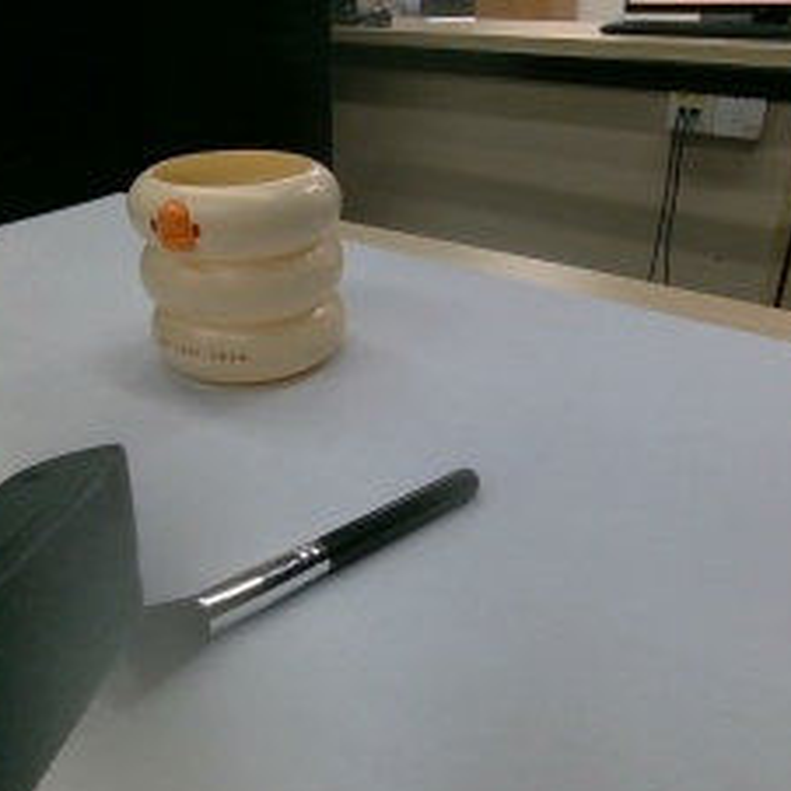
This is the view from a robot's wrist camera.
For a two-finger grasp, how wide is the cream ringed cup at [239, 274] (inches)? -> About 3.8 in
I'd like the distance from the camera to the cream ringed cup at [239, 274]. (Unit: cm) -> About 35.2 cm
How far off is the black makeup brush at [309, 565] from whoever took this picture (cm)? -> About 25.8 cm
